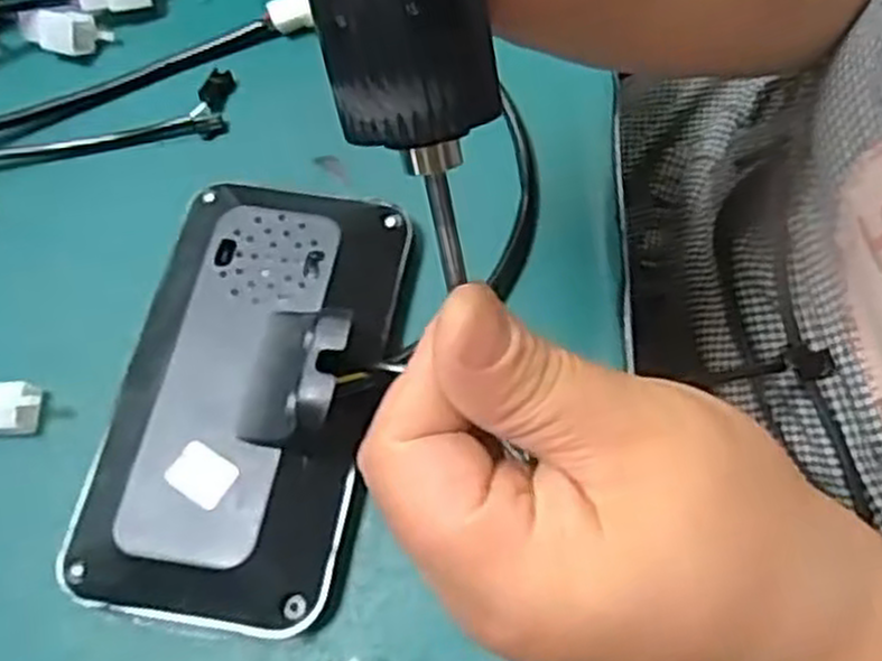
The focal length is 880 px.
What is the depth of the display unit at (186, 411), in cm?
30.8
